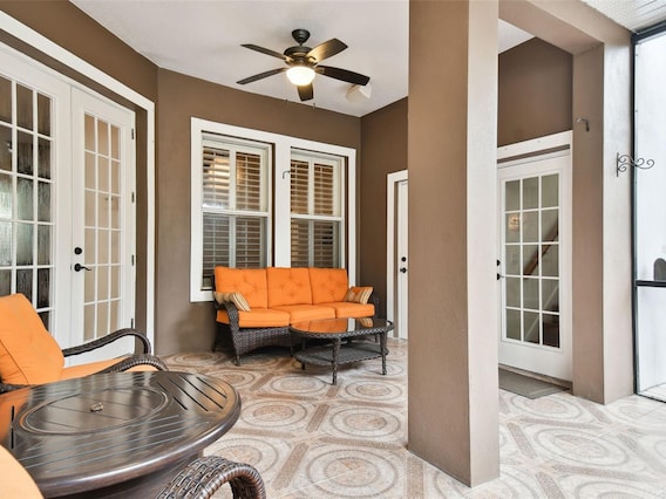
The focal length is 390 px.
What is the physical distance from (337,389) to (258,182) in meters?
2.90

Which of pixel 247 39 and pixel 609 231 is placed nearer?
pixel 609 231

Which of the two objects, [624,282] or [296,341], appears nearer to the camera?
[624,282]

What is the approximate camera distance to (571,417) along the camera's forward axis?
269 cm

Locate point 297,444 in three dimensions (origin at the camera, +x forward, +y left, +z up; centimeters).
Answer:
(230, 21, -114)

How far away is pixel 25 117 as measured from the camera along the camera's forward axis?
2.76 meters

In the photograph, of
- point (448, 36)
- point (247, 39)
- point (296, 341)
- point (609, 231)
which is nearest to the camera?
point (448, 36)

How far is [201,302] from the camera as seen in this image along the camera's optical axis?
449 centimetres

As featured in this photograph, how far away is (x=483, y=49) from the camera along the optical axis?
199 cm

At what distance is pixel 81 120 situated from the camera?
10.9ft

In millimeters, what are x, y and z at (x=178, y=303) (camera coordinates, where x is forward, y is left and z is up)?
(4334, 1708, -604)

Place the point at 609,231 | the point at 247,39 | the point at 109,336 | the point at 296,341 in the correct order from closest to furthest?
the point at 109,336, the point at 609,231, the point at 247,39, the point at 296,341

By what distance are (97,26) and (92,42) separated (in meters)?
0.19

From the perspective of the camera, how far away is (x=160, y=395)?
1361mm

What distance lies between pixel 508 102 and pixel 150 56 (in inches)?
142

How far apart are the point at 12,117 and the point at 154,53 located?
1686 mm

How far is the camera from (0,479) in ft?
1.57

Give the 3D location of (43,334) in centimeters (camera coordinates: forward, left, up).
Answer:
(212, 157, -46)

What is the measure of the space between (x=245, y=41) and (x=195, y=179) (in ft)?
5.19

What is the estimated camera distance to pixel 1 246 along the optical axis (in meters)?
2.58

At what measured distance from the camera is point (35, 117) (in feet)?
9.41

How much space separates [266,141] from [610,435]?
435 centimetres
